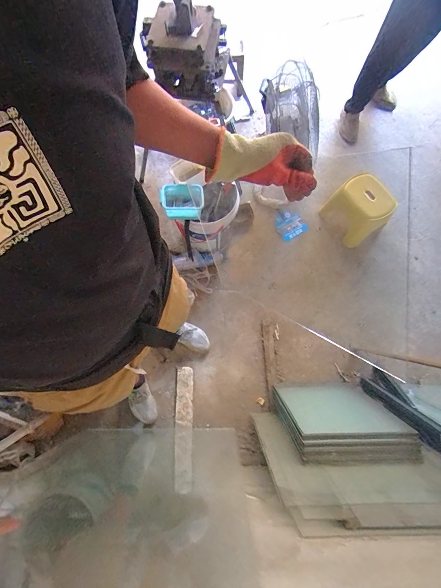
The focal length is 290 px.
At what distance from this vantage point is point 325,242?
5.320ft

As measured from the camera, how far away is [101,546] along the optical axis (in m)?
1.14

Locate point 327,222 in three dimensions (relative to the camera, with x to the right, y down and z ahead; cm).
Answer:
(63.8, -42.7, 172.4)

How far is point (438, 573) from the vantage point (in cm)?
59.6

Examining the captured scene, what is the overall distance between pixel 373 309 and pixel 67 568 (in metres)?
1.73

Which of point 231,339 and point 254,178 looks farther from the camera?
point 231,339

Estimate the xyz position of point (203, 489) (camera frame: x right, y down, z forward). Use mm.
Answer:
(-79, 898, 1323)

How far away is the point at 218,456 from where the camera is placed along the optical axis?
134.2 centimetres

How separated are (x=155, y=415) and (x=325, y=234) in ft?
4.26

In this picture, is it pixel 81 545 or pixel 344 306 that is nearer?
pixel 81 545

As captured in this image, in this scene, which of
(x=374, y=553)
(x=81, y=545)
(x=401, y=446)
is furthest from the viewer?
(x=81, y=545)

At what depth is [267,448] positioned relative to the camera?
41.40 inches

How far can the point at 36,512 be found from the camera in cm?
116.6

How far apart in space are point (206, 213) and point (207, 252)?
21.7 centimetres

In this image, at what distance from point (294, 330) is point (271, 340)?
0.449 ft

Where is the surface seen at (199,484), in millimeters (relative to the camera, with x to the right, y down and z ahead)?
(-97, 883, 1334)

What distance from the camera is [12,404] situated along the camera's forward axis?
1.24 metres

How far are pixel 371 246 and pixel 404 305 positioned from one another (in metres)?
0.37

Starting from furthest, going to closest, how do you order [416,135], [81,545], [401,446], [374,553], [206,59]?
1. [416,135]
2. [206,59]
3. [81,545]
4. [401,446]
5. [374,553]

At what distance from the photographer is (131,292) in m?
0.35

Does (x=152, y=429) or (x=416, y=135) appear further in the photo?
(x=416, y=135)

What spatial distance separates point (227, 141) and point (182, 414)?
4.024ft

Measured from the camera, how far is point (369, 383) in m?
1.39
